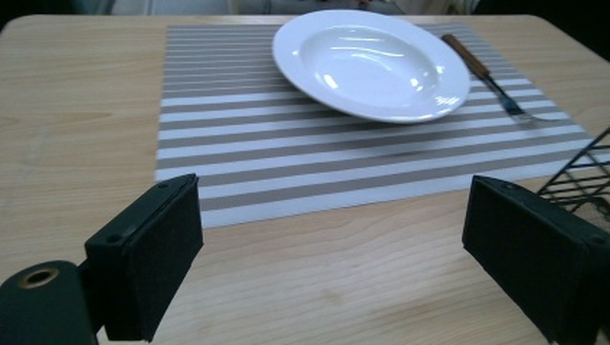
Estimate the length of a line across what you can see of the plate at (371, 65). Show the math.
True span ≈ 20.5 cm
Edge pixels: (273, 46), (469, 85)
Span in the image = √((469 − 273)² + (85 − 46)²) = 200 px
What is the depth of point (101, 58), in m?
0.338
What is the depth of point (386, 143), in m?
0.302
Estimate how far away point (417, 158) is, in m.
0.293
